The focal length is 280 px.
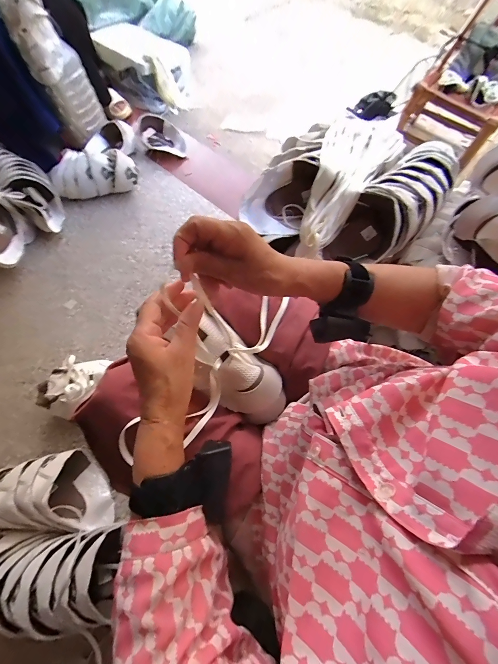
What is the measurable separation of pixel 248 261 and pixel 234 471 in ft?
0.793

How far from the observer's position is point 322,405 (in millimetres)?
317

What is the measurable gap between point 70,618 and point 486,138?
214.5 centimetres

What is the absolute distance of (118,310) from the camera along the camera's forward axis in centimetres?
92.8

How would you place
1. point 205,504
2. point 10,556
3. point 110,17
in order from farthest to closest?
point 110,17
point 10,556
point 205,504

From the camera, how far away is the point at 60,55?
3.092 feet

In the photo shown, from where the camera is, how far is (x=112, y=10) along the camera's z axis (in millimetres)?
1500

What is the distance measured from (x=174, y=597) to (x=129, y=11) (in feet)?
7.795

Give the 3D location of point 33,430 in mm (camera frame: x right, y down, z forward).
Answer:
(-604, 276, 796)

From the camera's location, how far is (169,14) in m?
1.561

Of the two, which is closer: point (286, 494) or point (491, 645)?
point (491, 645)

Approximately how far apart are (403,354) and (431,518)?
30.2 centimetres

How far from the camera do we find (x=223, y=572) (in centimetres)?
29.0

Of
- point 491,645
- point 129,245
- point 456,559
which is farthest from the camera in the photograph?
point 129,245

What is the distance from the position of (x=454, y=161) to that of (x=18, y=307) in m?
1.299

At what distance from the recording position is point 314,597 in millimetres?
207

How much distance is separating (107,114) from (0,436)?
131.3 centimetres

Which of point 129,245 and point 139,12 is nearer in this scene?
point 129,245

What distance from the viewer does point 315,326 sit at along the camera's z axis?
1.087 feet

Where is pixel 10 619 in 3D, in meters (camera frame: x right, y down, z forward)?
(-0.424, 0.512, 0.505)

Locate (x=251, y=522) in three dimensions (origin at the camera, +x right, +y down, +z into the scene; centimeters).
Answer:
(0.3, 22.8, 34.0)

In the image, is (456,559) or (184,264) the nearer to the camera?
(456,559)

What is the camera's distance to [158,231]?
3.442 feet
